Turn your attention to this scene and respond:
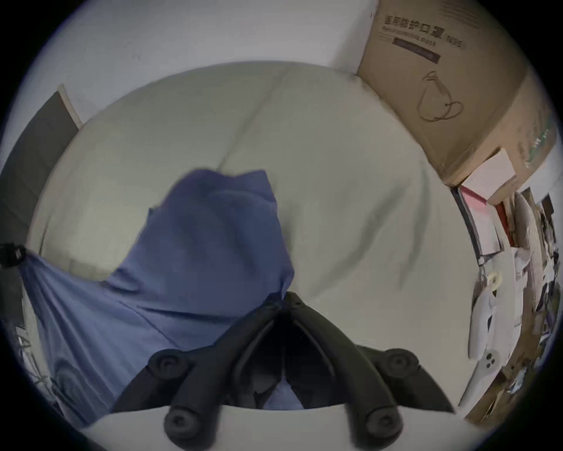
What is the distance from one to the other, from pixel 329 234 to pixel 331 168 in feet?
0.280

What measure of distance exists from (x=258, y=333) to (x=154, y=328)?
0.388 ft

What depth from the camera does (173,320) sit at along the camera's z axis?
109mm

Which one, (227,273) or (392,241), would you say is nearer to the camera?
(227,273)

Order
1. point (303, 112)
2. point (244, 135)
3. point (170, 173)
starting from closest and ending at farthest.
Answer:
point (170, 173)
point (244, 135)
point (303, 112)

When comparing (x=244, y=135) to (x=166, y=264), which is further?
(x=244, y=135)

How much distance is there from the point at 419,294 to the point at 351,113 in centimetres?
31.4

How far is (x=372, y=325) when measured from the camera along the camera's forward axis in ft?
0.392

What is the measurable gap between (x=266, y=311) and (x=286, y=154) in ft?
0.557

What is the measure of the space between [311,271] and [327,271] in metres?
0.015

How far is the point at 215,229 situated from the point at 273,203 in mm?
59

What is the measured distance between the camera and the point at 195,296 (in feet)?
0.387

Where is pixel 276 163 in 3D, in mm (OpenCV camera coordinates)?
(-6, -71, 181)

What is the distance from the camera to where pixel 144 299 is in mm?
111

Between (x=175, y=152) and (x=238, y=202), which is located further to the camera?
(x=175, y=152)

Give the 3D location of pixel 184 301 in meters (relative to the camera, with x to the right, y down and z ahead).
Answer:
(-0.081, 0.064, 0.115)

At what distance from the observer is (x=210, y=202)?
15.3cm

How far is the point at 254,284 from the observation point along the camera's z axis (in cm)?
12.8

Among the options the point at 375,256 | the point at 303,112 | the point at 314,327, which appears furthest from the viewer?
the point at 303,112

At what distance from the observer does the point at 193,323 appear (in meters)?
0.111

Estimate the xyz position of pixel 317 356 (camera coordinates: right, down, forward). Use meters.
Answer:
(0.016, 0.058, 0.059)

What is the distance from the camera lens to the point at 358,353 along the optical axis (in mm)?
48

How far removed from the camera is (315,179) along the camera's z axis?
175 millimetres
